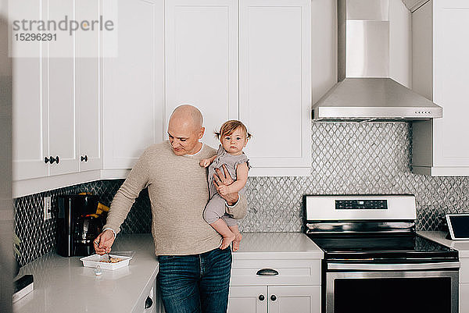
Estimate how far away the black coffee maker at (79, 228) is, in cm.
227.1
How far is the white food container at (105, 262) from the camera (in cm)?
209.4
